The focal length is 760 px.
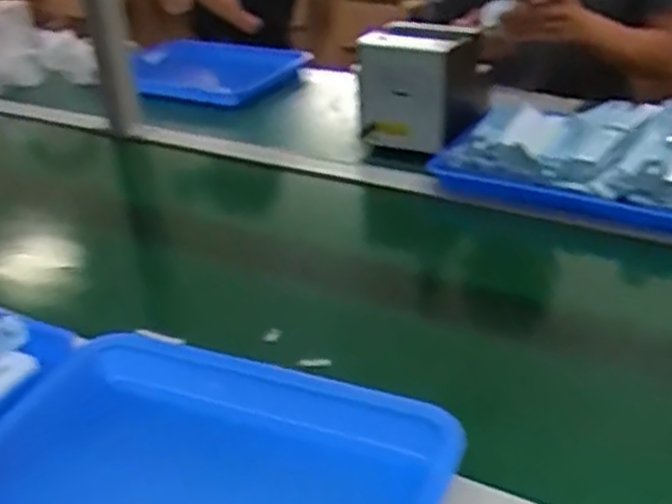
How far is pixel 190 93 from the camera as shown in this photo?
55.42 inches

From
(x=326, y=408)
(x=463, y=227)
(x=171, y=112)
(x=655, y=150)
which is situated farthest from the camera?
(x=171, y=112)

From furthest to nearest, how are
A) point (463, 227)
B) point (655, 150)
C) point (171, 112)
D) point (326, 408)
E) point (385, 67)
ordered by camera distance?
point (171, 112), point (463, 227), point (385, 67), point (655, 150), point (326, 408)

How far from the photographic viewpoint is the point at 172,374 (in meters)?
0.620

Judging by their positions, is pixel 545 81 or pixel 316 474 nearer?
pixel 316 474

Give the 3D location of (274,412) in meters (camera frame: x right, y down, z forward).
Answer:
(-0.047, 0.125, 0.591)

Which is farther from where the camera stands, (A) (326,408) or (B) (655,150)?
(B) (655,150)

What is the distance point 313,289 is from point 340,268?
2.47 inches

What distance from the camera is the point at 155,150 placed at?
117.8cm

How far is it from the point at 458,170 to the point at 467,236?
242 millimetres

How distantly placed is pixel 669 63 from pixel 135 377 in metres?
1.116

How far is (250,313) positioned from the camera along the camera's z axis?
1192 mm

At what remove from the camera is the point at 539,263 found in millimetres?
1261

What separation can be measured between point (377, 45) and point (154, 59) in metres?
0.530

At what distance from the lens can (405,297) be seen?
121.2 centimetres

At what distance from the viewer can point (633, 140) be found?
0.881m

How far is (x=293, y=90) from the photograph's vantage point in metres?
1.411

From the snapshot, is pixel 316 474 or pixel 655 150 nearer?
pixel 316 474

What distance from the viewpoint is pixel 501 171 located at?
902mm

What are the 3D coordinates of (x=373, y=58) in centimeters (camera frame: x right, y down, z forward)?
(4.9, -25.2, 99.2)

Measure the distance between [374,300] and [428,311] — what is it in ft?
0.381

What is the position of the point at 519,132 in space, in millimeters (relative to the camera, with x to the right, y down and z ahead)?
(226, -148, 938)

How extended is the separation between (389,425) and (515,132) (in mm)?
506
